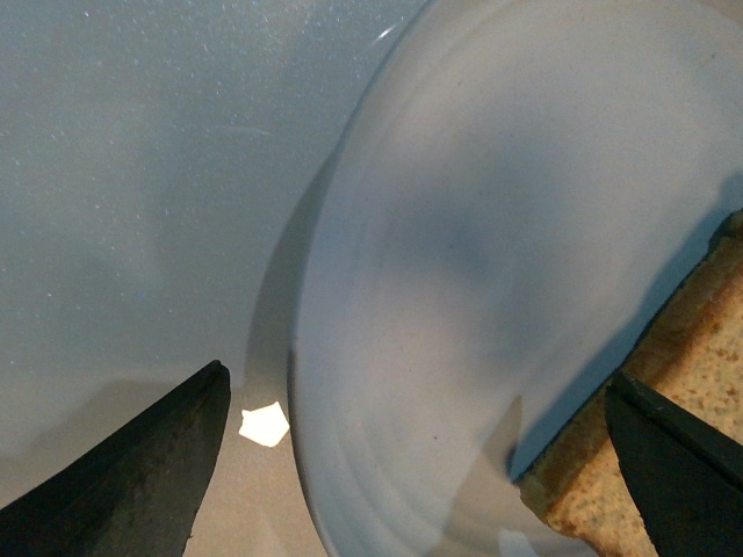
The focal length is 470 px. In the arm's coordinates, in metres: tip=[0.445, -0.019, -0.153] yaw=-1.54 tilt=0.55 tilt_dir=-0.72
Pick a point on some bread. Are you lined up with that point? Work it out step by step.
Bread: at (687, 354)
Where the gripper would land: (382, 363)
Error right in the image ≈ 0.080 m
Error up in the image ≈ 0.002 m
Image right, in the arm's axes = (cos(yaw), sin(yaw)) = (cos(-1.54), sin(-1.54)) = (0.031, -1.000)
Image up, in the arm's axes = (-sin(yaw), cos(yaw)) = (1.000, 0.031)
Move = error right * image right + error up * image up = 0.080 * (0.031, -1.000) + 0.002 * (1.000, 0.031) = (0.004, -0.080) m
Goal = tip + move = (0.445, -0.019) + (0.004, -0.080) = (0.449, -0.099) m
Length of the move = sqrt(0.004^2 + (-0.080)^2) = 0.080 m
Lined up (within 0.02 m)? 0.080 >= 0.02, so no
